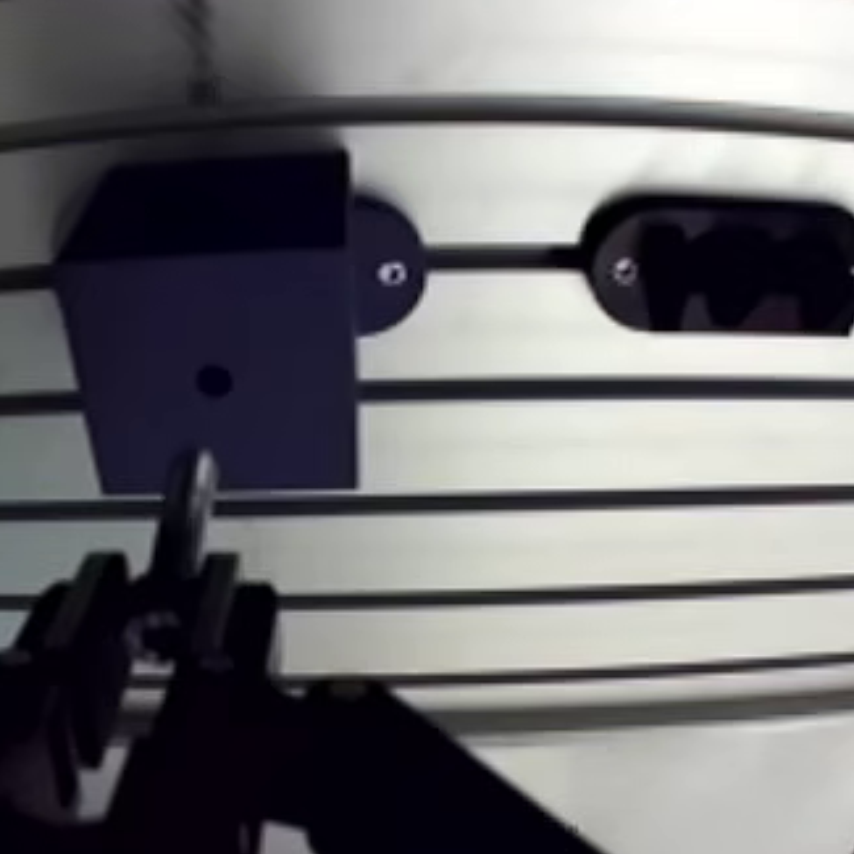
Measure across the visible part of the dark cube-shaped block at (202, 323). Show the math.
Real span ≈ 7.3 cm
Opposite edges: (70, 328), (354, 319)
Apparent span = √((354 − 70)² + (328 − 319)²) = 284 px
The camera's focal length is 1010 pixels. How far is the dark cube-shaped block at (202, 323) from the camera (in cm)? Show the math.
Depth = focal length × real span ÷ apparent span = 1010 × 7.3 ÷ 284 = 26.0 cm
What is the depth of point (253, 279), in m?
0.24
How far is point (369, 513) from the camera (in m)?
0.38
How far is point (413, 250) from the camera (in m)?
0.30
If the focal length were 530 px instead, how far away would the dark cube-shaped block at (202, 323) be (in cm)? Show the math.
Depth = focal length × real span ÷ apparent span = 530 × 7.3 ÷ 284 = 13.6 cm
